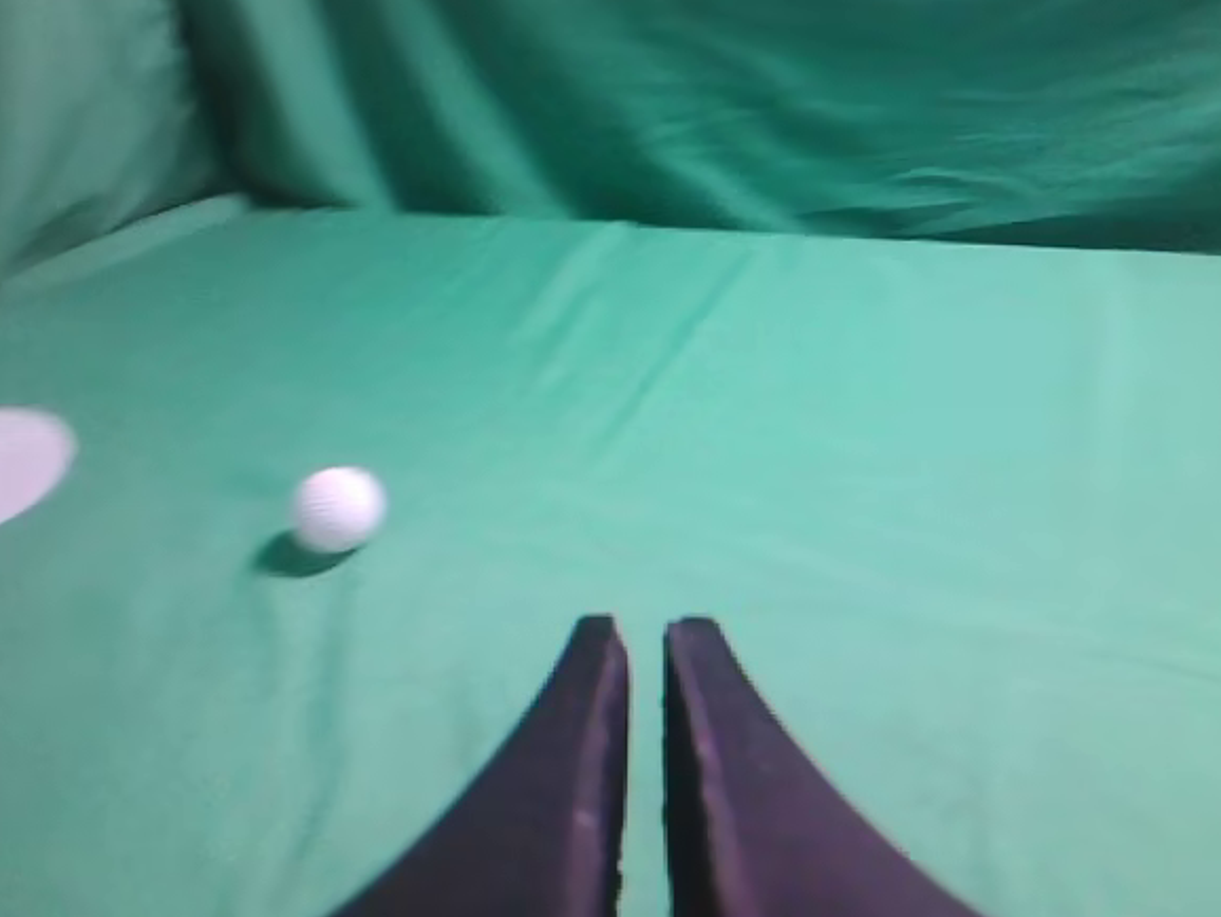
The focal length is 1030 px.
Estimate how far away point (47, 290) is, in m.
0.876
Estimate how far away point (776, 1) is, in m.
0.663
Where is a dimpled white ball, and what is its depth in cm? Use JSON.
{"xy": [336, 503], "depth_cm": 48.3}
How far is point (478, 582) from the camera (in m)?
0.468
